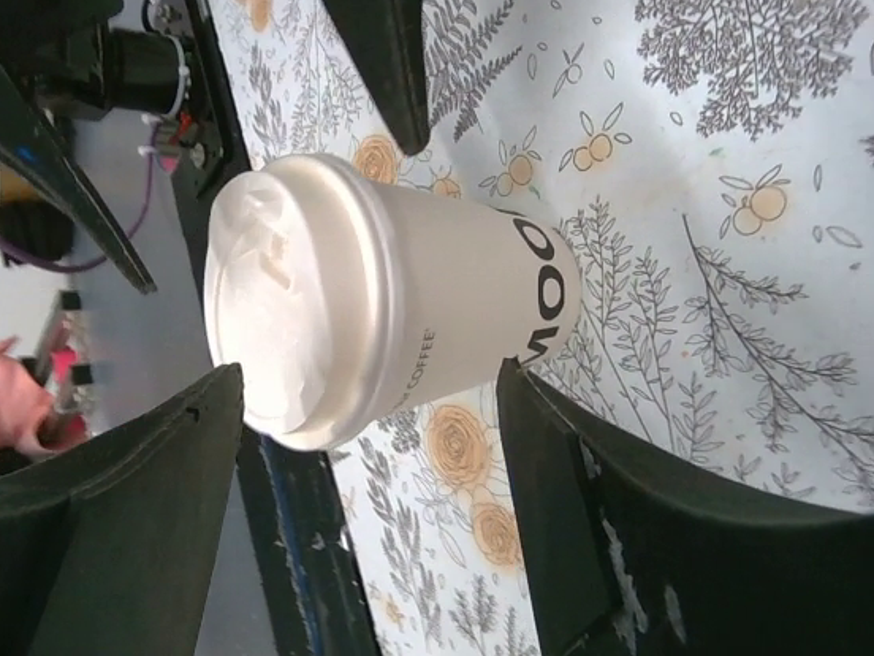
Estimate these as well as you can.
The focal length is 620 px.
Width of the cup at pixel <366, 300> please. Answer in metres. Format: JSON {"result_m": 0.078}
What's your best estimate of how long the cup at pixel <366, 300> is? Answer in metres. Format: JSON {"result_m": 0.116}
